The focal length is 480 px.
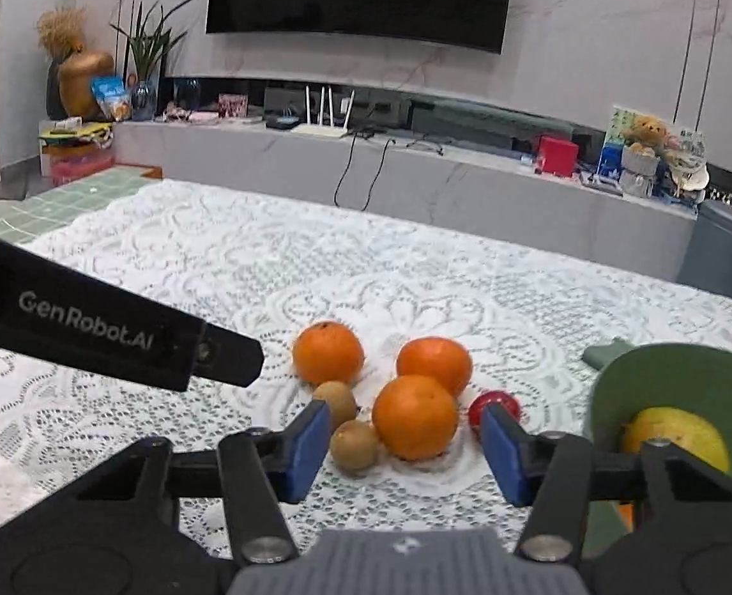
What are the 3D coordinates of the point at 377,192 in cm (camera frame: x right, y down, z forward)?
(3.7, -37.2, 166.8)

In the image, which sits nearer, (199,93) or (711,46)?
(711,46)

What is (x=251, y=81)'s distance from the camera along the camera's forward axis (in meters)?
1.94

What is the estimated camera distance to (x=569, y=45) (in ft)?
4.82

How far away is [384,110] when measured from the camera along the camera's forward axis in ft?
5.87

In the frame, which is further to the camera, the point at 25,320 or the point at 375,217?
the point at 375,217

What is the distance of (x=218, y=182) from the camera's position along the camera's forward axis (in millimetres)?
1847

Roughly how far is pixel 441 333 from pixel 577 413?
127 mm

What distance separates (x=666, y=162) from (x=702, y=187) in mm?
170

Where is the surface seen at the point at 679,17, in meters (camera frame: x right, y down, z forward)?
(1.144, -1.060, 1.273)

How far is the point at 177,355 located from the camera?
0.355 ft

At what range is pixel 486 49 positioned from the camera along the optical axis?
149.7cm

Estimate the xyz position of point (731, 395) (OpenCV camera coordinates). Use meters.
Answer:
(0.217, 0.060, 0.221)

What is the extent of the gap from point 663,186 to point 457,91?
869mm

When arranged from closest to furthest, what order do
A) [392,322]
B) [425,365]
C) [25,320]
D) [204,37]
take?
[25,320]
[425,365]
[392,322]
[204,37]

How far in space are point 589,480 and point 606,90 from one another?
6.043 feet

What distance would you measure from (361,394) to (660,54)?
5.918ft

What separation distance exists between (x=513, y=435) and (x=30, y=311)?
11.0cm

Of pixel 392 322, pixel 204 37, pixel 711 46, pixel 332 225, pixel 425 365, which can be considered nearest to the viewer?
pixel 425 365

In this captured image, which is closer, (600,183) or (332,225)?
(332,225)

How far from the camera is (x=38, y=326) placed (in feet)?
0.25

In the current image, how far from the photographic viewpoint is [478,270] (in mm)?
498

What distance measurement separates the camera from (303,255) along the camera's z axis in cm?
48.8
